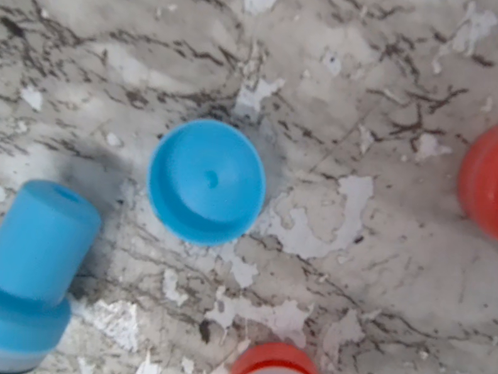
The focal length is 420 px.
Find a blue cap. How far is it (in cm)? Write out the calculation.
Position in the image: (207, 186)
Edges: (148, 182), (265, 182)
Span in pixels = 265 - 148 = 117 px
Real span ≈ 2.7 cm
Depth = focal length × real span / span in pixels = 420 × 2.7 / 117 = 9.7 cm
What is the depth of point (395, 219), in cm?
10.6
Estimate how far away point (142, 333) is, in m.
0.112
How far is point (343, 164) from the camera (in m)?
0.102
